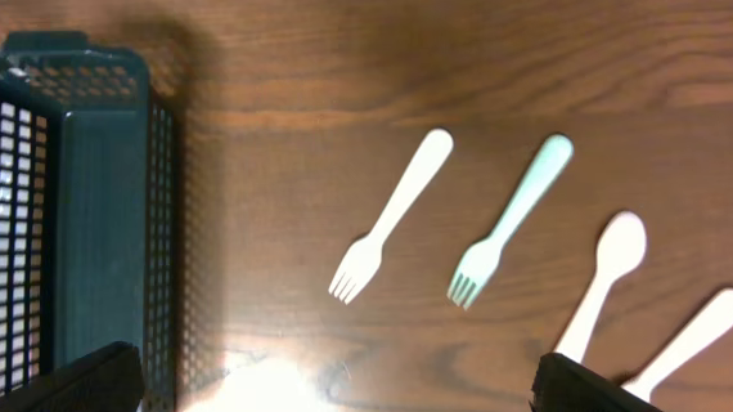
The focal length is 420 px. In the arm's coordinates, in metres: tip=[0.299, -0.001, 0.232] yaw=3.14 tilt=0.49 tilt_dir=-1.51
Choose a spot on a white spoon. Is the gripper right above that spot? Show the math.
White spoon: at (623, 242)
Where the gripper would land: (345, 289)
Gap right in the picture: about 0.222 m
Gap up in the picture: about 0.038 m
Picture right, in the arm's axes = (cos(yaw), sin(yaw)) = (cos(3.14), sin(3.14)) = (-1.000, 0.002)
Picture up, in the arm's axes = (-sin(yaw), cos(yaw)) = (-0.002, -1.000)
Move = gap right * picture right + gap up * picture up = 0.222 * (-1.000, 0.002) + 0.038 * (-0.002, -1.000) = (-0.222, -0.038) m
New position = tip + move = (0.299, -0.001) + (-0.222, -0.038) = (0.077, -0.039) m
Distance to move = sqrt((-0.222)^2 + (-0.038)^2) = 0.225 m
Lined up (within 0.02 m)? 0.225 >= 0.02, so no
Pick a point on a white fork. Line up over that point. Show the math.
White fork: at (359, 265)
Where the gripper would land: (345, 289)
Gap right in the picture: about 0.011 m
Gap up in the picture: about 0.019 m
Picture right, in the arm's axes = (cos(yaw), sin(yaw)) = (cos(3.14), sin(3.14)) = (-1.000, 0.002)
Picture up, in the arm's axes = (-sin(yaw), cos(yaw)) = (-0.002, -1.000)
Move = gap right * picture right + gap up * picture up = 0.011 * (-1.000, 0.002) + 0.019 * (-0.002, -1.000) = (-0.011, -0.019) m
New position = tip + move = (0.299, -0.001) + (-0.011, -0.019) = (0.288, -0.020) m
Distance to move = sqrt((-0.011)^2 + (-0.019)^2) = 0.022 m
Lined up before moving (within 0.02 m)? 0.022 >= 0.02, so no
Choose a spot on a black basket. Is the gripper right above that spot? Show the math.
Black basket: at (62, 227)
Where the gripper would land: (345, 289)
Gap right in the picture: about -0.236 m
Gap up in the picture: about 0.051 m
Picture right, in the arm's axes = (cos(yaw), sin(yaw)) = (cos(3.14), sin(3.14)) = (-1.000, 0.002)
Picture up, in the arm's axes = (-sin(yaw), cos(yaw)) = (-0.002, -1.000)
Move = gap right * picture right + gap up * picture up = -0.236 * (-1.000, 0.002) + 0.051 * (-0.002, -1.000) = (0.236, -0.051) m
New position = tip + move = (0.299, -0.001) + (0.236, -0.051) = (0.535, -0.052) m
Distance to move = sqrt(0.236^2 + (-0.051)^2) = 0.241 m
Lined up (within 0.02 m)? 0.241 >= 0.02, so no
